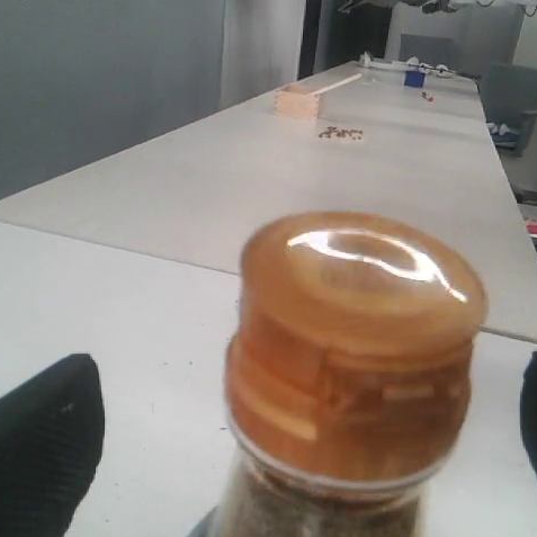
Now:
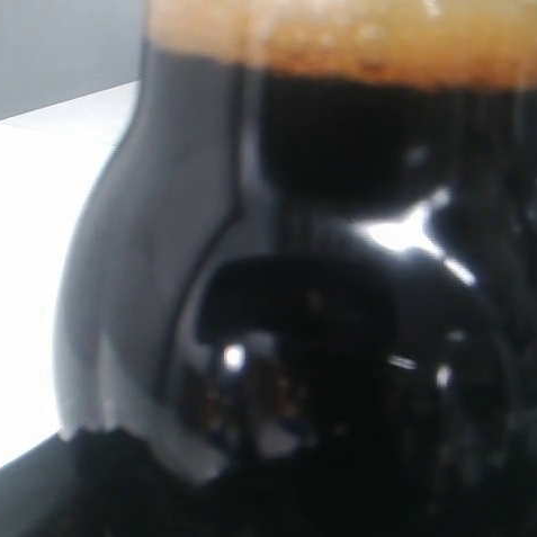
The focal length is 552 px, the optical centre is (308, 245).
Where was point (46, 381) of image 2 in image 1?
hidden
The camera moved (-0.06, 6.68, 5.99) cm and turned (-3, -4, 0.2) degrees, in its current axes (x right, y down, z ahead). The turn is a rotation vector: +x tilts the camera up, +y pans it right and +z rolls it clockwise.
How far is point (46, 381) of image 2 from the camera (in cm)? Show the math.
Match in image 1: hidden, so can't triangulate
Depth ≈ 26.5 cm
